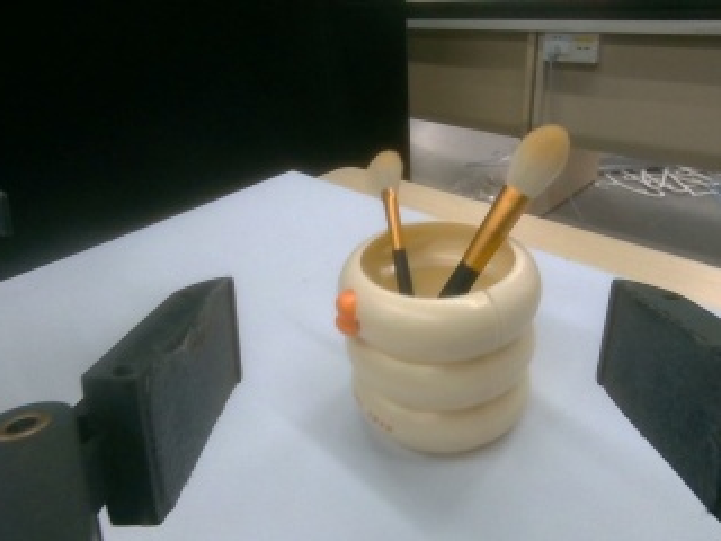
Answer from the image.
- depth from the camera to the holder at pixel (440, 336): 22 cm
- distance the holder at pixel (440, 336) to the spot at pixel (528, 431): 10 cm
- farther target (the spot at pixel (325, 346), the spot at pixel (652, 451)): The spot at pixel (325, 346)
